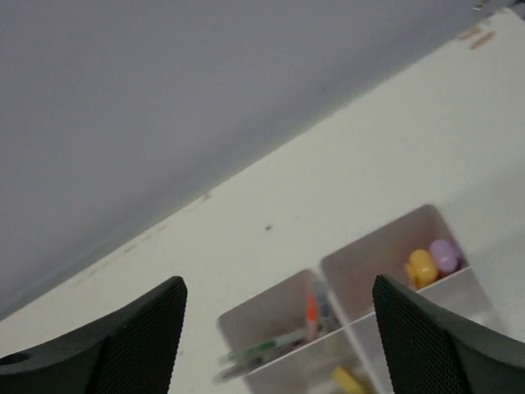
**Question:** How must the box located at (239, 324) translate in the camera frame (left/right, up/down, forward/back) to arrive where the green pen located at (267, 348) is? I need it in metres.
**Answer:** right: 0.023, then down: 0.020, then forward: 0.001

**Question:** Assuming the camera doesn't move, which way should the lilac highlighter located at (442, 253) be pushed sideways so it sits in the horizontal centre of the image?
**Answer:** left

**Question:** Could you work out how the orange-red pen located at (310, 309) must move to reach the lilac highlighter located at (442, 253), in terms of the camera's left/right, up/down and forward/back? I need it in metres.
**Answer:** right: 0.087, then up: 0.048, then back: 0.052

